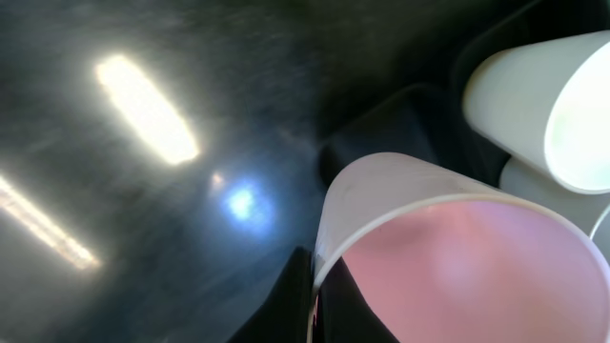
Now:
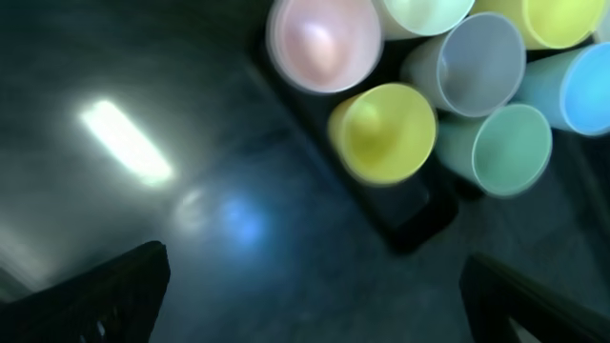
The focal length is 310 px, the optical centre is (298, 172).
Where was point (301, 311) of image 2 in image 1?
out of view
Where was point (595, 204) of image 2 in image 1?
out of view
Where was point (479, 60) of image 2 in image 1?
out of view
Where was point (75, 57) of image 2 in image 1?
[36, 137]
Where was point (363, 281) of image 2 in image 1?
out of view
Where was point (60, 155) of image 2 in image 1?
[22, 262]
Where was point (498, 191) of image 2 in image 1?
out of view
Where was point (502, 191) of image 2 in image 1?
out of view
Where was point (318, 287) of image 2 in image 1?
out of view
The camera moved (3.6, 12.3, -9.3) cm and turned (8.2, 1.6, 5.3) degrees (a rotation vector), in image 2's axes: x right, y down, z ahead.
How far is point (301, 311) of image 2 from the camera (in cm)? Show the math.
Match in image 1: out of view, so can't triangulate
Depth ≈ 35.8 cm
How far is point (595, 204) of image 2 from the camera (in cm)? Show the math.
Match in image 1: out of view, so can't triangulate
Depth ≈ 40.5 cm
